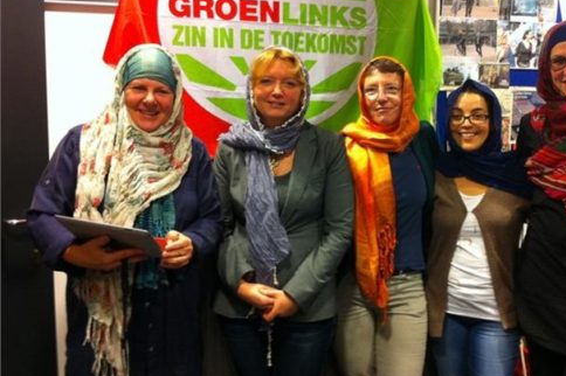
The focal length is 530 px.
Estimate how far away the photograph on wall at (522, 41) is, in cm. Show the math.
Endpoints: (499, 27), (550, 27)
Real span ~ 20.5 cm
Span in pixels = 550 - 499 = 51 px
Distance = focal length * real span / span in pixels = 530 * 20.5 / 51 = 213.0 cm
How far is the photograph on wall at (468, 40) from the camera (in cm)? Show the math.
Endpoints: (439, 38), (497, 38)
Real span ~ 22.6 cm
Span in pixels = 497 - 439 = 58 px
Distance = focal length * real span / span in pixels = 530 * 22.6 / 58 = 206.5 cm
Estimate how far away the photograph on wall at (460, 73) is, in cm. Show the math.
Endpoints: (443, 71), (478, 71)
Real span ~ 14.0 cm
Span in pixels = 478 - 443 = 35 px
Distance = focal length * real span / span in pixels = 530 * 14.0 / 35 = 212.0 cm
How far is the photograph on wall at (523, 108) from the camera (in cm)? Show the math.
Endpoints: (513, 87), (513, 143)
Real span ~ 22.7 cm
Span in pixels = 143 - 87 = 56 px
Distance = focal length * real span / span in pixels = 530 * 22.7 / 56 = 214.8 cm
